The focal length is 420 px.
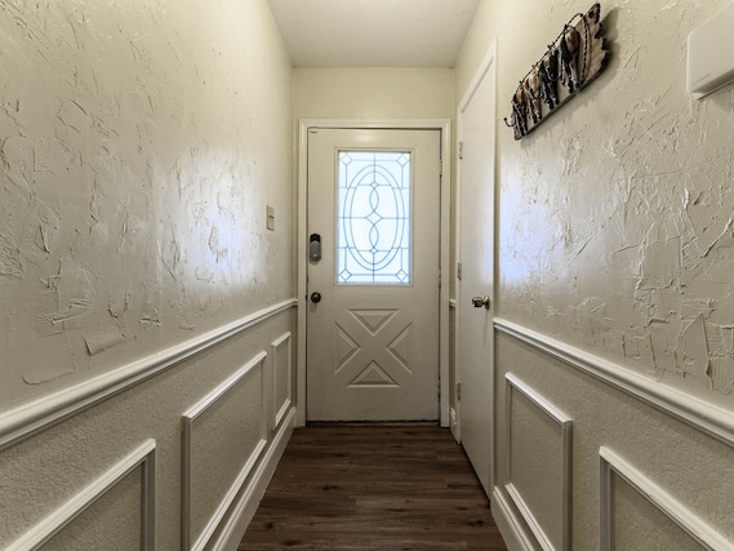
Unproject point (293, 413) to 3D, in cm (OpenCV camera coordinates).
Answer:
(-48, 90, 276)

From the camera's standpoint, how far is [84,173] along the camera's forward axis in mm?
775

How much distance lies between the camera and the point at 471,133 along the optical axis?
231 cm

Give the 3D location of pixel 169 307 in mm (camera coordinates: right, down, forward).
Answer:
(-511, 84, 1099)

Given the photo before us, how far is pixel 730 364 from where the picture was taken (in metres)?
0.64

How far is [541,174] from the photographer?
4.50 feet

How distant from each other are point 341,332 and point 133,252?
6.52 ft

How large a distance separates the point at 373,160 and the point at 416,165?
0.94 ft

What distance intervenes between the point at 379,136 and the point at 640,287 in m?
2.23

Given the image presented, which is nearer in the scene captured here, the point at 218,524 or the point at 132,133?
the point at 132,133

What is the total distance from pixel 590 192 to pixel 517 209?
1.73 feet

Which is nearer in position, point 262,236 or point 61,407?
point 61,407

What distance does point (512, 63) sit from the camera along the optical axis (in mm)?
1642

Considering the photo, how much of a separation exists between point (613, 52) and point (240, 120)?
129cm

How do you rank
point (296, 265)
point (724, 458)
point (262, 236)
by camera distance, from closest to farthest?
1. point (724, 458)
2. point (262, 236)
3. point (296, 265)

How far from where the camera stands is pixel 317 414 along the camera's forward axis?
2.86 m

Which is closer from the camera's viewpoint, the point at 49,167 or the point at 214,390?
the point at 49,167

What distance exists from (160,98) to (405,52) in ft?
6.48

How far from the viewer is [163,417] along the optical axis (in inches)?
42.1

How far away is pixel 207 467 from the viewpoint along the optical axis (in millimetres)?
1355

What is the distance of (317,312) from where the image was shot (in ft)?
9.30

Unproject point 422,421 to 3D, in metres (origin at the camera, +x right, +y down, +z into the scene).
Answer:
(0.38, 0.99, 2.86)

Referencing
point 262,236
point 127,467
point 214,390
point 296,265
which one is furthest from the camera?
point 296,265
